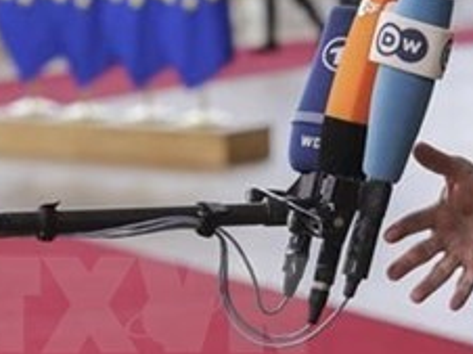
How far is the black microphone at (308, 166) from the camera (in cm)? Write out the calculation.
Edge pixels: (337, 5), (282, 291)
Real size across the view ~ 38.4 cm
Size in the image = sqrt((337 - 282)**2 + (291 - 5)**2) = 291 px
Focal length ~ 1760 px
Depth = focal length * real size / size in the image = 1760 * 38.4 / 291 = 232.2 cm
